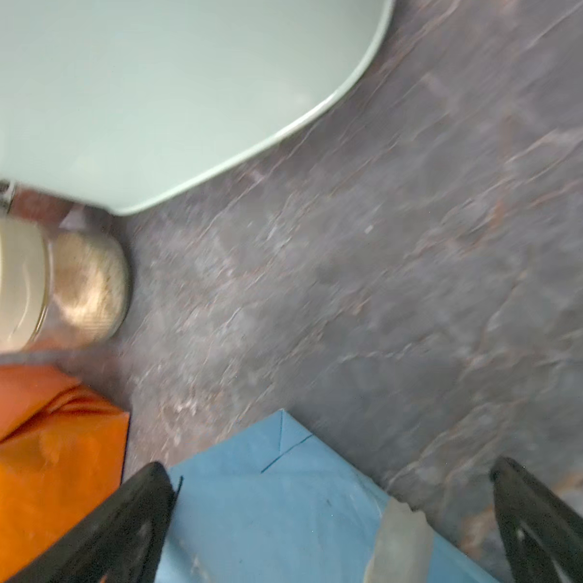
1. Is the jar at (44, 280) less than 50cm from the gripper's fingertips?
yes
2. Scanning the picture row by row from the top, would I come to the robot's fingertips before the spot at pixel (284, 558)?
yes
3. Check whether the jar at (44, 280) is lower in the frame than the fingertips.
no
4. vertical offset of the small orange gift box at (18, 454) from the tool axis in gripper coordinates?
down 6.9cm
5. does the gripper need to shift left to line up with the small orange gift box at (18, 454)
yes
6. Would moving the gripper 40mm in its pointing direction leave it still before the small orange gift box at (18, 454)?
yes
